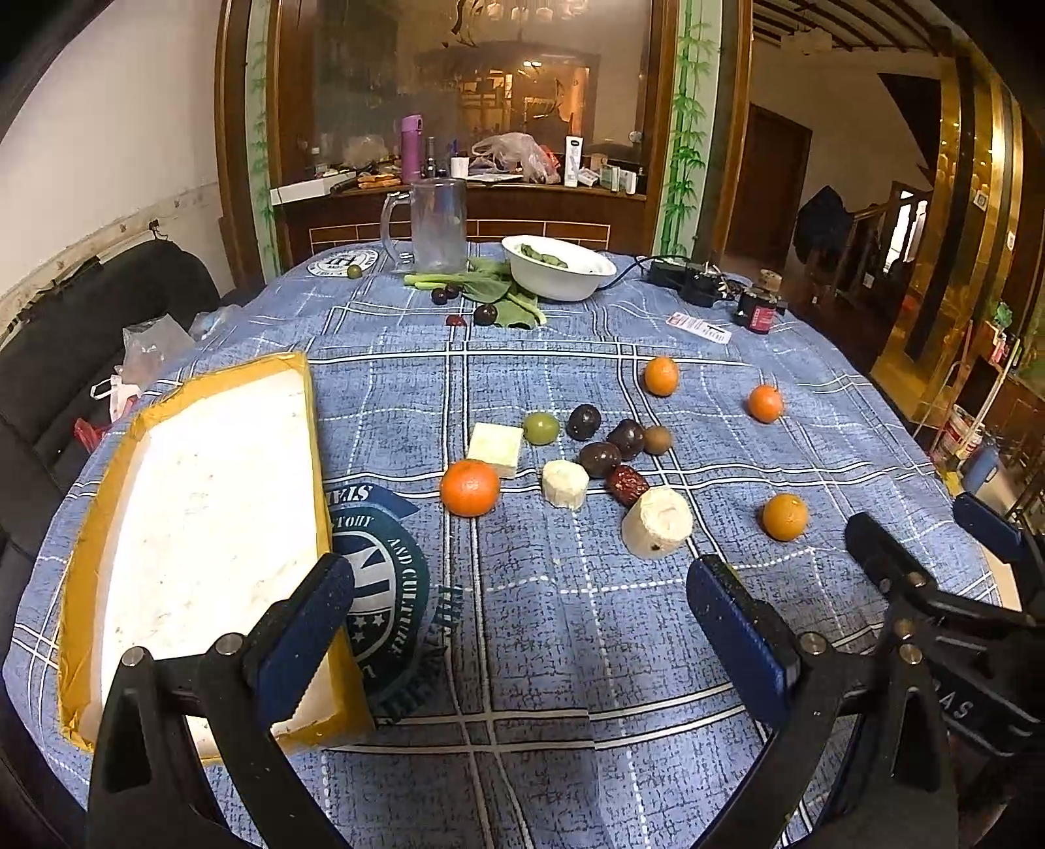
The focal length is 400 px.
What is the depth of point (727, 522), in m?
0.238
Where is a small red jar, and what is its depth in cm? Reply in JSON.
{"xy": [758, 313], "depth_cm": 47.5}
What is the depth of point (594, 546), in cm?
22.6
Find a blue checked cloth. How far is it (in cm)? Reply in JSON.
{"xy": [562, 627], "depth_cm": 18.2}
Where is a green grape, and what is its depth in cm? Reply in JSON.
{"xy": [541, 428], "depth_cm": 28.2}
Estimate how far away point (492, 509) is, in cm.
23.5
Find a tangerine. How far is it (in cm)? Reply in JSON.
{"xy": [469, 487], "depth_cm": 22.4}
